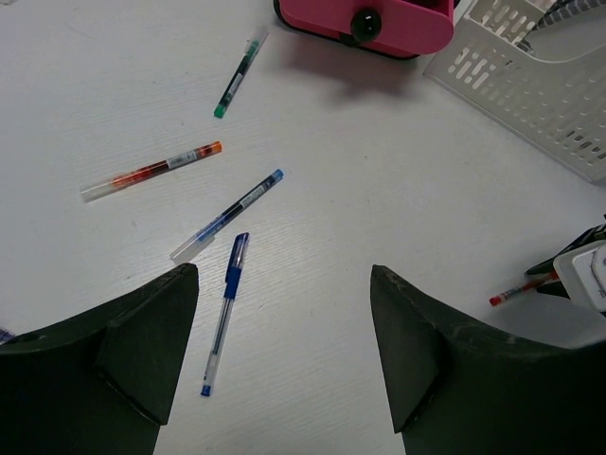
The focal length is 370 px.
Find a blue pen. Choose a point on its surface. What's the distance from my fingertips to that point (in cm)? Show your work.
Where the fingertips would meet: pixel (282, 273), depth ≈ 14.9 cm
Blue pen: pixel (223, 313), depth ≈ 33.8 cm
Ahead = object depth - fingertip depth = 33.8 - 14.9 = 18.9 cm
Right of the fingertips ≈ -6.0 cm
Down from the fingertips ≈ 5.8 cm
Straight-line distance = √(ahead² + right² + down²) = √(18.9² + (-6.0)² + 5.8²) = 20.7 cm
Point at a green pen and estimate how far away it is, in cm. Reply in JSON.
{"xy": [240, 73], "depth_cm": 42.2}
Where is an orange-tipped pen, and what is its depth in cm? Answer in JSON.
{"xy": [151, 172], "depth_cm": 36.9}
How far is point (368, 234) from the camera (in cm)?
39.4
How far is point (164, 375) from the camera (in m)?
0.113
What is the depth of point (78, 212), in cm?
34.6
